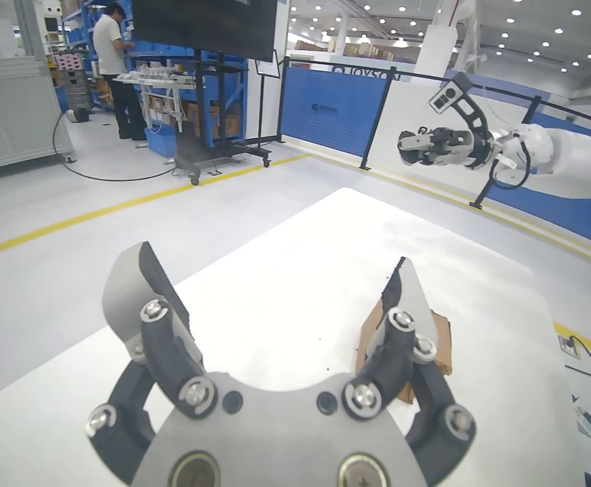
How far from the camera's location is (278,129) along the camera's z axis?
3670 mm

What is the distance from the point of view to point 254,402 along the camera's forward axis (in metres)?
0.06

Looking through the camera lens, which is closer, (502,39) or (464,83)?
(464,83)

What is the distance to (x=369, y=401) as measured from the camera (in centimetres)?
5.7

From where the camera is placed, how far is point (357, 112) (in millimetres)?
2834

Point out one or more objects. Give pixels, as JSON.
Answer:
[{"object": "carton", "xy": [442, 339]}]

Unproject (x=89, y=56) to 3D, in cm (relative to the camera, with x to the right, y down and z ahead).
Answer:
(-317.9, -316.3, 325.7)

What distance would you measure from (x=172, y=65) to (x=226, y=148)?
1.14 metres

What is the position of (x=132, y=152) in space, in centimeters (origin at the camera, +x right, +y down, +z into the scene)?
(-176.6, -112.7, 253.1)

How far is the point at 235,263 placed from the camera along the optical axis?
0.40 metres

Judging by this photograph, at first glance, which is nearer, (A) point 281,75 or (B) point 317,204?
(B) point 317,204

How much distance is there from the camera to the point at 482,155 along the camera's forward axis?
0.37 meters

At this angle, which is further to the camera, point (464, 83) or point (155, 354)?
point (464, 83)

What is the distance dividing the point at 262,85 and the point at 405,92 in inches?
68.26

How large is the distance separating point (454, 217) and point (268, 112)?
288.4cm

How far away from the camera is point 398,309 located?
0.269ft

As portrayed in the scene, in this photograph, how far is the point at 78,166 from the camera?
206.4cm

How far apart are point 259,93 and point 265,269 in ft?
10.89
